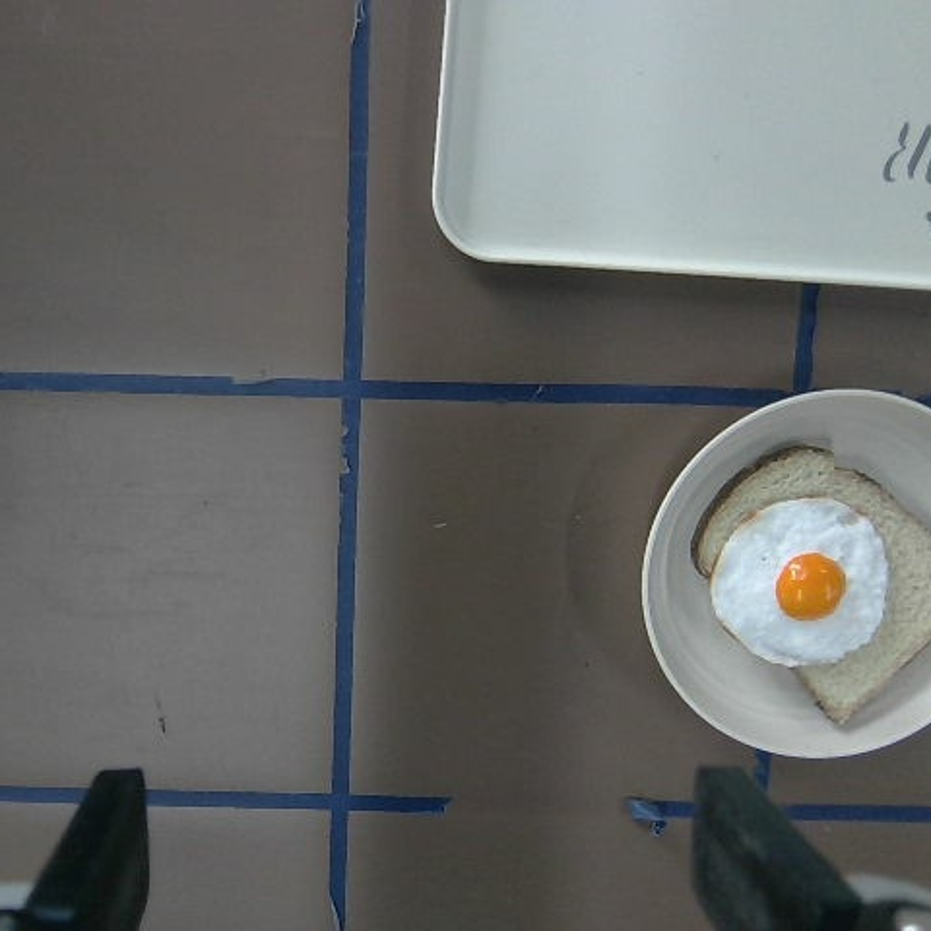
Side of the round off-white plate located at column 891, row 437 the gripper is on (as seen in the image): left
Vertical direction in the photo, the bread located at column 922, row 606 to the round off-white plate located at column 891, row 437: up.
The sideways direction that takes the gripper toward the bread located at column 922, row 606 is right.
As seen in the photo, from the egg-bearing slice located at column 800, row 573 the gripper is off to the left.
